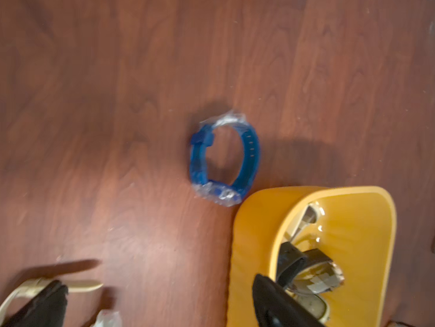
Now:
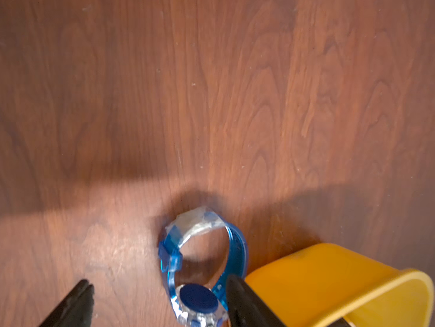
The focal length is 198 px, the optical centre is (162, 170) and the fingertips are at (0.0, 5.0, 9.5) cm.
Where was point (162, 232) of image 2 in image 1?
[195, 127]
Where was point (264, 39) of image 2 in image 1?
[284, 9]
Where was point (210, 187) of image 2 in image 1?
[235, 105]
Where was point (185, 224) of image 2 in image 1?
[217, 117]
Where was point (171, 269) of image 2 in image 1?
[205, 142]
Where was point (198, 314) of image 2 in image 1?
[220, 186]
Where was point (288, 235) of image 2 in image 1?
[286, 173]
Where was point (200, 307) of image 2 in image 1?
[222, 184]
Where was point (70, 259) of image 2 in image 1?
[126, 124]
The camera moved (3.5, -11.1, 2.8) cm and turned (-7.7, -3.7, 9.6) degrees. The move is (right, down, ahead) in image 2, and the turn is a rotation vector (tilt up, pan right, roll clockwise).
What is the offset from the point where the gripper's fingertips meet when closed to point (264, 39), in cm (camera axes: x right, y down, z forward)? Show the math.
Match in image 1: (284, 9)
Lens distortion: small
Corrected for the turn = (284, 9) rotated by (7.7, 3.7, -9.6) degrees = (285, -74)
Parallax in y = -74 - 39 = -113 px
Pixels from centre = -74 - 170 = -244 px
Depth = (focal length * move down - pixels from centre * move ahead) / parallax = (198 * (-11.1) - (-244) * 2.8) / (-113) = (-2197.8 - (-683.2)) / (-113) = -1514.6 / (-113) = 13.4 cm
Right of the camera ≈ 6.9 cm
Down from the camera ≈ -8.3 cm
Offset = (right, down, depth) - fingertips = (6.9, -8.3, 13.4) - (0.0, 5.0, 9.5) = (6.9, -13.3, 3.9) cm
Between the fingers? no
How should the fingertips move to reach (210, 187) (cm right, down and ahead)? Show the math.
Match in image 1: (235, 105)
Lens distortion: small
Corrected for the turn = (235, 105) rotated by (7.7, 3.7, -9.6) degrees = (239, 58)
Parallax in y = 58 - 187 = -129 px
Pixels from centre = 58 - 170 = -112 px
Depth = (focal length * move down - pixels from centre * move ahead) / parallax = (198 * (-11.1) - (-112) * 2.8) / (-129) = (-2197.8 - (-313.6)) / (-129) = -1884.2 / (-129) = 14.6 cm
Right of the camera = (x - centre x) * depth / focal length = (210 - 162) * 14.6 / 198 = 3.5 cm
Down from the camera = (y - centre y) * depth / focal length = (187 - 170) * 14.6 / 198 = 1.3 cm
Offset = (right, down, depth) - fingertips = (3.5, 1.3, 14.6) - (0.0, 5.0, 9.5) = (3.5, -3.7, 5.1) cm
Between the fingers? no
